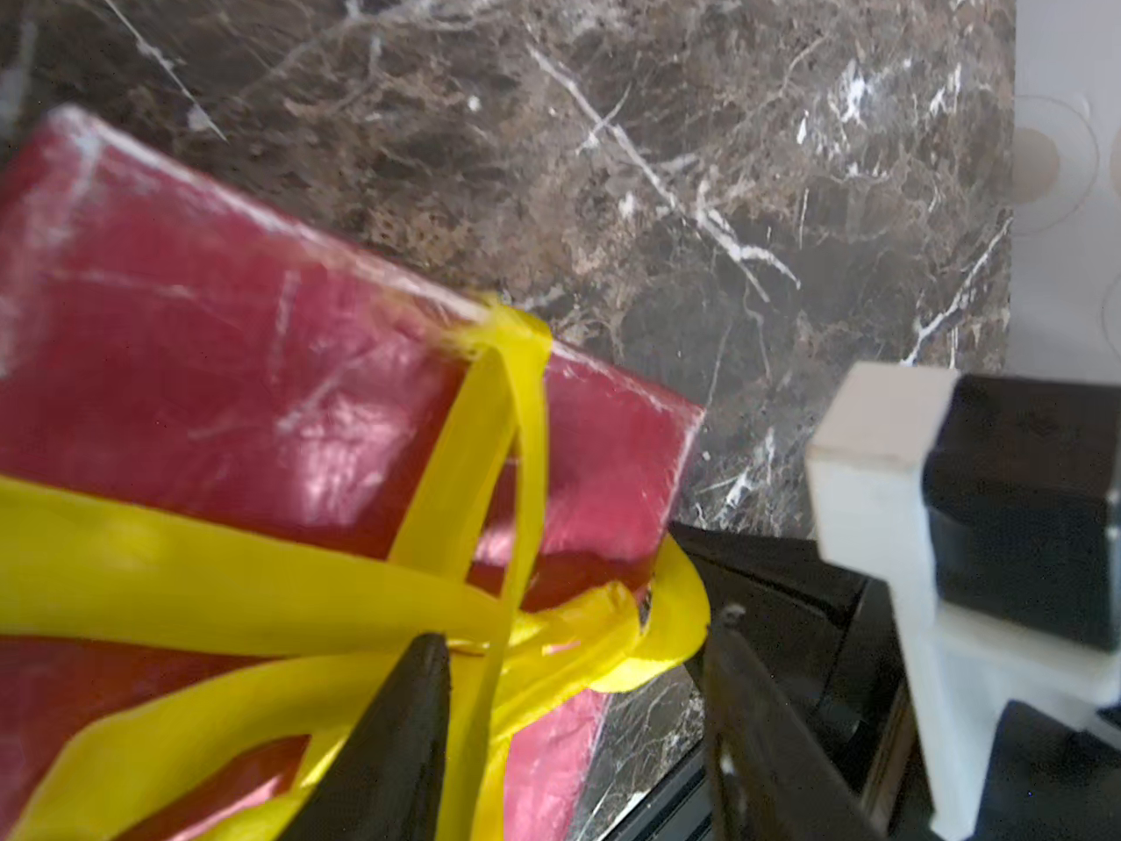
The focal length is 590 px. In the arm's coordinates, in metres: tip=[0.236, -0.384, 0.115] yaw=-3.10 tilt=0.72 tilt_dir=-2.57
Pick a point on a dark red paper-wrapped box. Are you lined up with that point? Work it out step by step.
Dark red paper-wrapped box: at (174, 353)
Spot straight below the gripper: (522, 620)
Offset right in the picture ≈ -0.048 m
Offset up in the picture ≈ 0.049 m
Picture right, in the arm's axes = (cos(yaw), sin(yaw)) = (cos(-3.10), sin(-3.10)) = (-0.999, -0.042)
Picture up, in the arm's axes = (-sin(yaw), cos(yaw)) = (0.042, -0.999)
Move = offset right × picture right + offset up × picture up = -0.048 × (-0.999, -0.042) + 0.049 × (0.042, -0.999) = (0.050, -0.047) m
New position = tip + move = (0.236, -0.384) + (0.050, -0.047) = (0.286, -0.431) m
Distance to move = √(0.050² + (-0.047)²) = 0.069 m
Lined up (within 0.02 m)? 0.069 ≥ 0.02, so no
